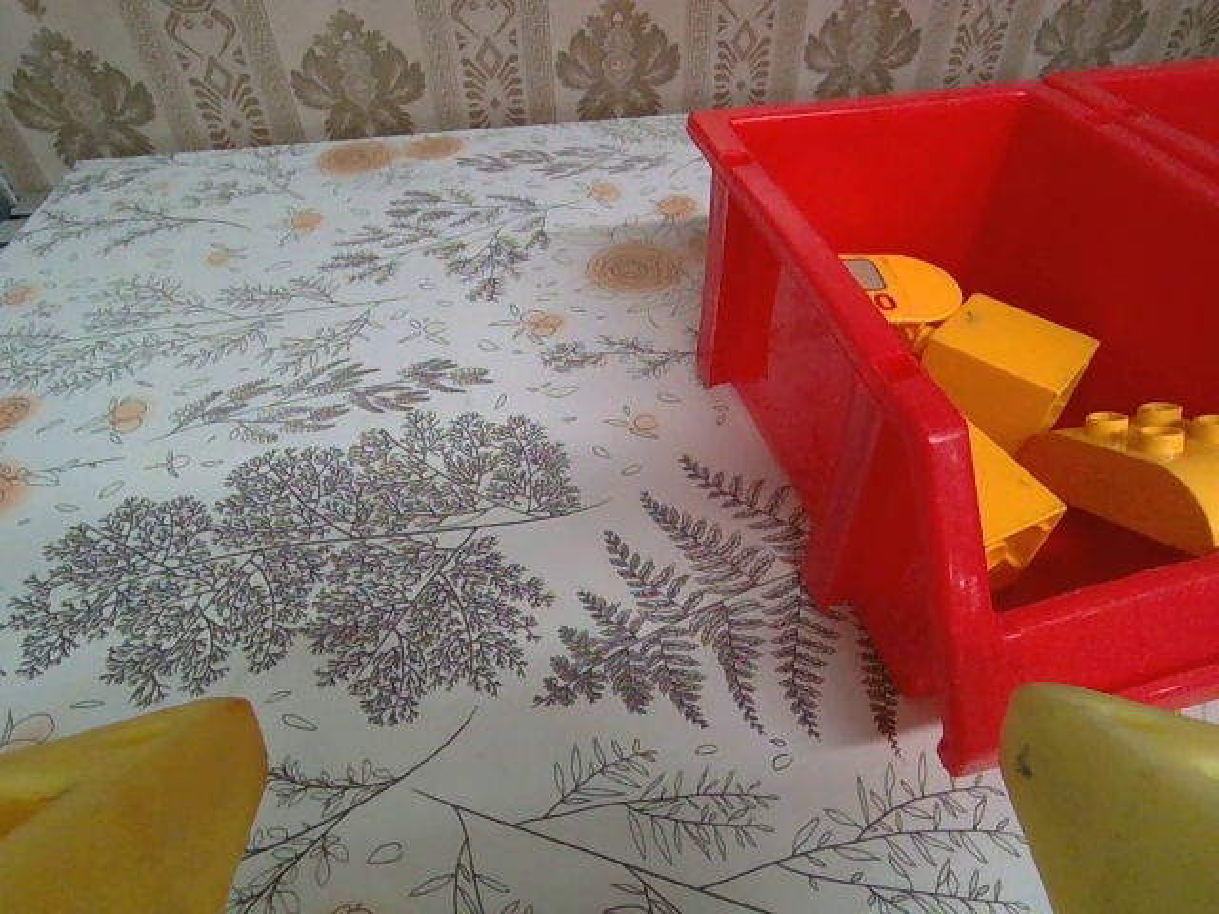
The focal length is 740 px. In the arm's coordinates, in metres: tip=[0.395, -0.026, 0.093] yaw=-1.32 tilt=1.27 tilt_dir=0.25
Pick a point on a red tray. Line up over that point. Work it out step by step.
Red tray: at (1056, 214)
Spot straight below the gripper: (638, 912)
Offset right in the picture ≈ 0.135 m
Offset up in the picture ≈ 0.173 m
Picture right, in the arm's axes = (cos(yaw), sin(yaw)) = (cos(-1.32), sin(-1.32)) = (0.248, -0.969)
Picture up, in the arm's axes = (-sin(yaw), cos(yaw)) = (0.969, 0.248)
Move = offset right · picture right + offset up · picture up = 0.135 · (0.248, -0.969) + 0.173 · (0.969, 0.248) = (0.201, -0.088) m
Goal = tip + move = (0.395, -0.026) + (0.201, -0.088) = (0.596, -0.114) m
Length of the move = √(0.201² + (-0.088)²) = 0.219 m
Lined up before the move (within 0.02 m)? 0.219 ≥ 0.02, so no
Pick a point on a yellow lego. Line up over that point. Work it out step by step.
Yellow lego: at (1004, 362)
Spot straight below the gripper: (638, 912)
Offset right in the picture ≈ 0.107 m
Offset up in the picture ≈ 0.124 m
Picture right, in the arm's axes = (cos(yaw), sin(yaw)) = (cos(-1.32), sin(-1.32)) = (0.248, -0.969)
Picture up, in the arm's axes = (-sin(yaw), cos(yaw)) = (0.969, 0.248)
Move = offset right · picture right + offset up · picture up = 0.107 · (0.248, -0.969) + 0.124 · (0.969, 0.248) = (0.147, -0.073) m
Goal = tip + move = (0.395, -0.026) + (0.147, -0.073) = (0.542, -0.099) m
Length of the move = √(0.147² + (-0.073)²) = 0.164 m
Lined up before the move (within 0.02 m)? 0.164 ≥ 0.02, so no
